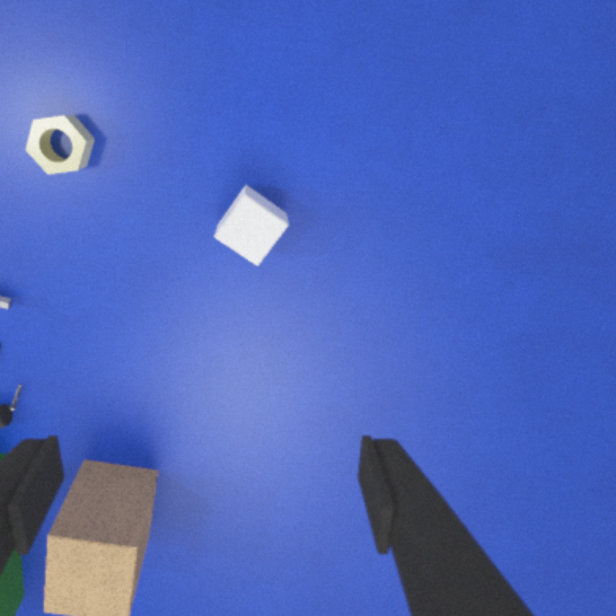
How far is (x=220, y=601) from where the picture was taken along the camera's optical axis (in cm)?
45.8

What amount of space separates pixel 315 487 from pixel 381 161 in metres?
0.264

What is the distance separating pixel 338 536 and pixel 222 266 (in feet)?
0.850

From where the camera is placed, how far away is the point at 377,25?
276 mm

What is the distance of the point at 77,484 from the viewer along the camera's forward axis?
35.9 centimetres

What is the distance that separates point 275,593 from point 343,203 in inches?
13.92

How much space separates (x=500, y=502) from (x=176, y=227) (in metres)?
0.344

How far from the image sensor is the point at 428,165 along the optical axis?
0.314 meters

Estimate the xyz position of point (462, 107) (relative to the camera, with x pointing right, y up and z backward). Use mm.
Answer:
(95, 125, -301)

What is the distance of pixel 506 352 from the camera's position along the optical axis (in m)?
0.377

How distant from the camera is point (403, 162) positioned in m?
0.311

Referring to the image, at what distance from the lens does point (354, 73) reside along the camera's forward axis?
28.5 cm

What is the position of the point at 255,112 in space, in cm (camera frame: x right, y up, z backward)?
(-3.2, 12.2, -28.9)

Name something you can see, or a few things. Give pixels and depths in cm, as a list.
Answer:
- cube (252,225): 28.5 cm
- nut (44,146): 27.5 cm
- box (99,542): 32.4 cm

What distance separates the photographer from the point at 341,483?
41.4 cm
